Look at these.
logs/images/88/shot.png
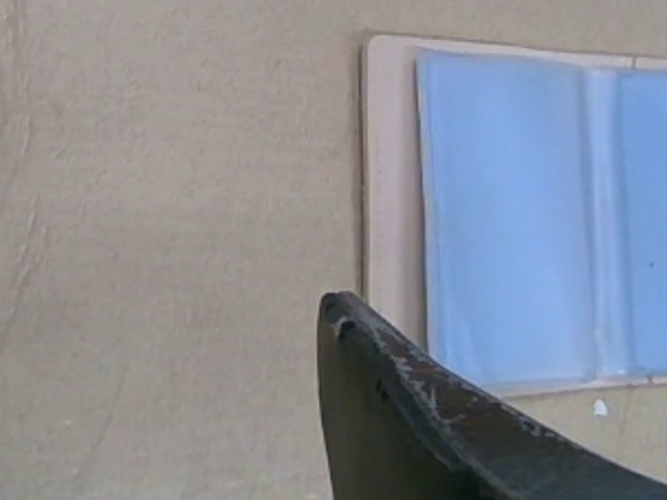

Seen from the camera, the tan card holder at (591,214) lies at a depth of 0.301 m.
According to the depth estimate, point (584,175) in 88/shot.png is 0.303 m from the camera.
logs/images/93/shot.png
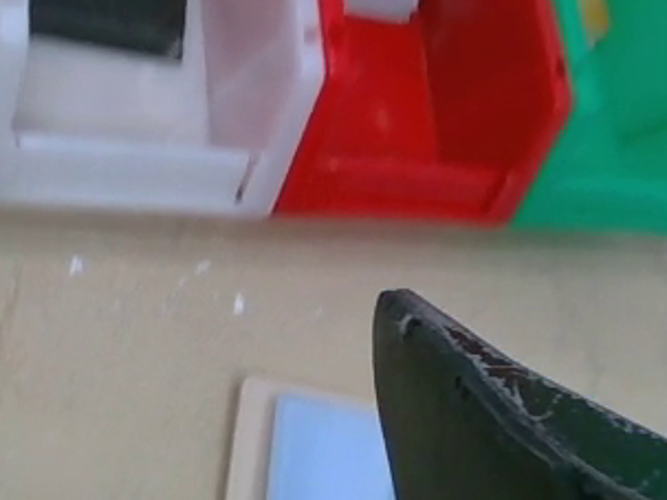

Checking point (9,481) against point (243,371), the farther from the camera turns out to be point (243,371).
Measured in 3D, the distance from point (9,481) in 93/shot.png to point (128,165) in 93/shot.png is 0.119 m.
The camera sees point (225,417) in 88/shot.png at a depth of 0.252 m.
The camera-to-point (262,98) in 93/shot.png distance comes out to 0.360 m.
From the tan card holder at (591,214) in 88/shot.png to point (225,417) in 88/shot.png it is 0.129 m.
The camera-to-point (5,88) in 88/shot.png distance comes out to 0.223 m.
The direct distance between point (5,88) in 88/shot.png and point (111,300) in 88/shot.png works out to 0.059 m.
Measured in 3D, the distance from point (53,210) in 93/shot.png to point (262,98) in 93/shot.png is 0.092 m.
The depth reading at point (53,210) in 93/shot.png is 0.358 m.
